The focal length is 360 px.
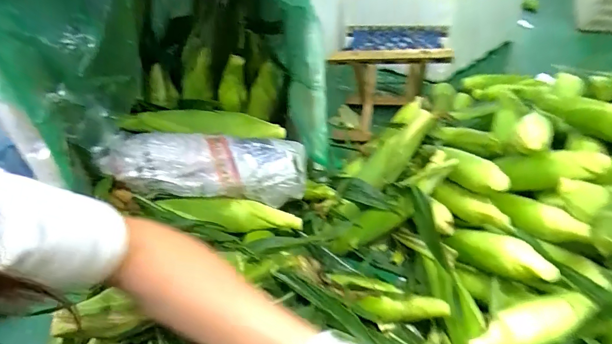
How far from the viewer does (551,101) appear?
65.9 centimetres

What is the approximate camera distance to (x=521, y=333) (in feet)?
1.483

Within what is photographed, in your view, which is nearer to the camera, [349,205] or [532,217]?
[532,217]

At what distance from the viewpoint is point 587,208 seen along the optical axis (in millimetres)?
523

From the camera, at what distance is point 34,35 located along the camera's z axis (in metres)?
0.424

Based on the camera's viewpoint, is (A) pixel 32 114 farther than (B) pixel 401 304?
No

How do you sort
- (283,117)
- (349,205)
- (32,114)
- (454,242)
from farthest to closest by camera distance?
(283,117) > (349,205) > (454,242) > (32,114)

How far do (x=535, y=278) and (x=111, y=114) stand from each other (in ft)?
2.064

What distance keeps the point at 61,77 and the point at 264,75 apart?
1.064 feet

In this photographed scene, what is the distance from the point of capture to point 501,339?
0.460 meters

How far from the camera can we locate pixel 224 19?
669 millimetres

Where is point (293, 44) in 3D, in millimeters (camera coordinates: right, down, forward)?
(-23, -239, 678)

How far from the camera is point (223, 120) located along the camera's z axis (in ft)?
2.201

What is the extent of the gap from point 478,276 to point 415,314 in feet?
0.401

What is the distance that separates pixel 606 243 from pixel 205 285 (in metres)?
0.480

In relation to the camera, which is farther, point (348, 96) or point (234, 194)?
point (348, 96)

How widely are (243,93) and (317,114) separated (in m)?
0.169

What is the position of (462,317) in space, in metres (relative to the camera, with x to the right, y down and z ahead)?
(0.213, 0.199, 0.495)

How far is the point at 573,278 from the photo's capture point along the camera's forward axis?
0.471 m

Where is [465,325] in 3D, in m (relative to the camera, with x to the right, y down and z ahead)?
(0.215, 0.207, 0.488)

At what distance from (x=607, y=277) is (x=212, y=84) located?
28.63 inches

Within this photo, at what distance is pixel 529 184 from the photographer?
1.968 feet

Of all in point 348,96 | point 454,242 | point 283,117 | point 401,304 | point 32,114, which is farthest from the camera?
point 348,96
